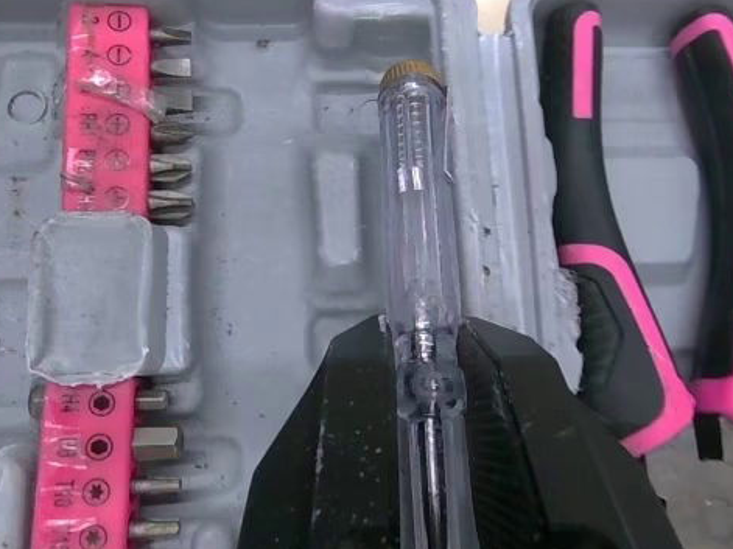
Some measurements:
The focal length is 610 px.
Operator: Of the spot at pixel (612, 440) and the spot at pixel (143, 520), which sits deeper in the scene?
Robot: the spot at pixel (143, 520)
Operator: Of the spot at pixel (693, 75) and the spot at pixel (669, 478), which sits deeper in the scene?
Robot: the spot at pixel (693, 75)
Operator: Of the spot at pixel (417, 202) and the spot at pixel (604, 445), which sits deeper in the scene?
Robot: the spot at pixel (417, 202)
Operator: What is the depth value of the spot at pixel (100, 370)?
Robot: 109 millimeters
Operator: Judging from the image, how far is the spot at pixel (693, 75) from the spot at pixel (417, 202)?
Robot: 80 millimeters
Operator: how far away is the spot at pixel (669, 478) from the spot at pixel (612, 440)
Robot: 61 millimeters
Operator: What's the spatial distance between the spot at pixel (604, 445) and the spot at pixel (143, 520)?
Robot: 84 millimeters
